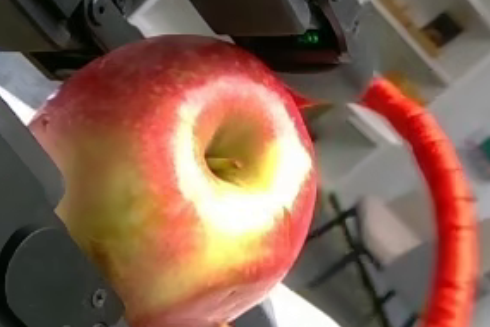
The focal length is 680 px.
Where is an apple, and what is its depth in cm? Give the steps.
Position in the image: (184, 183)
Endpoints: (113, 54), (263, 296)
Size in pixels = sqrt((263 - 113)^2 + (296 - 54)^2) = 285 px
True size ≈ 5.7 cm
Distance from the camera = focal length * true size / size in pixels = 680 * 5.7 / 285 = 13.6 cm
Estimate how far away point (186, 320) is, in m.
0.126
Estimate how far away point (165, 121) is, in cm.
12.8
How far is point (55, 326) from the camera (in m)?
0.100
